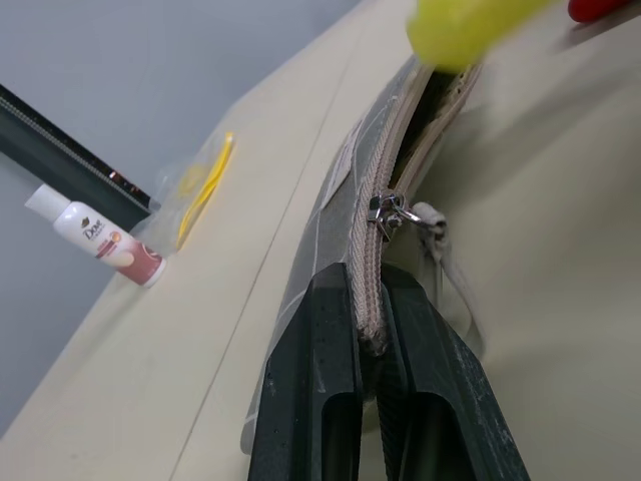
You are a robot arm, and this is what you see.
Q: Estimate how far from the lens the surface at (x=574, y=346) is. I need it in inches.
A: 4.4
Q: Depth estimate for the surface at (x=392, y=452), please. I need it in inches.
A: 2.7
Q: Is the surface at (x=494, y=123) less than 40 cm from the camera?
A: yes
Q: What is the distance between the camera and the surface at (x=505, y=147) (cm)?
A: 18.6
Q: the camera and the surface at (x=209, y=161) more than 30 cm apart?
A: yes
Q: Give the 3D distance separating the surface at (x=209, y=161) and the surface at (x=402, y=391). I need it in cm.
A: 58.1
